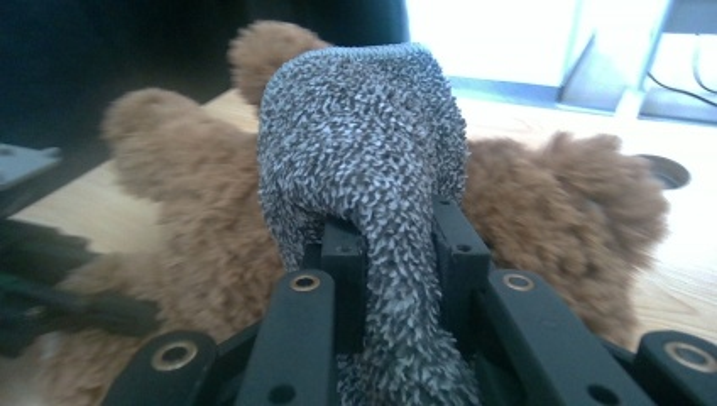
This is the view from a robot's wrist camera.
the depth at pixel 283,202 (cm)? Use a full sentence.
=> Seen from the camera, pixel 283,202 lies at a depth of 10.3 cm.
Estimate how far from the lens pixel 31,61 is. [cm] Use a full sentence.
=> The distance between the lens and pixel 31,61 is 88.0 cm.
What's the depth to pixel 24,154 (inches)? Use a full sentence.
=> Seen from the camera, pixel 24,154 lies at a depth of 8.2 in.
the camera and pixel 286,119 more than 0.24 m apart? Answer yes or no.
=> No.
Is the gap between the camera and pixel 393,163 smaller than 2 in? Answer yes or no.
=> No.
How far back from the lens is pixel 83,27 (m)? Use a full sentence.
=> The camera is separated from pixel 83,27 by 0.923 m.
